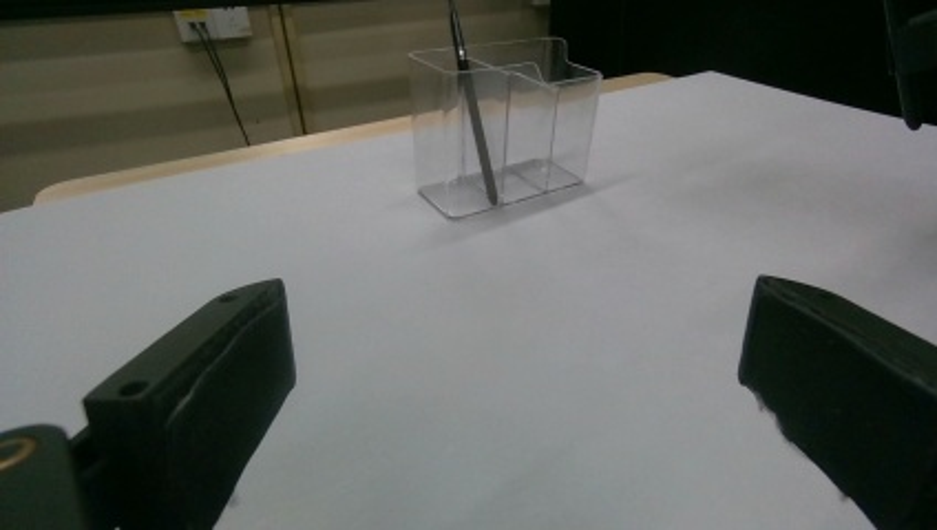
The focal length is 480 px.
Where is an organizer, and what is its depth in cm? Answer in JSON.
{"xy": [535, 91], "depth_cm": 31.4}
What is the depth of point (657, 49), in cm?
136.8
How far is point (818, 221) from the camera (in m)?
0.341
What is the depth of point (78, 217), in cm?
33.8
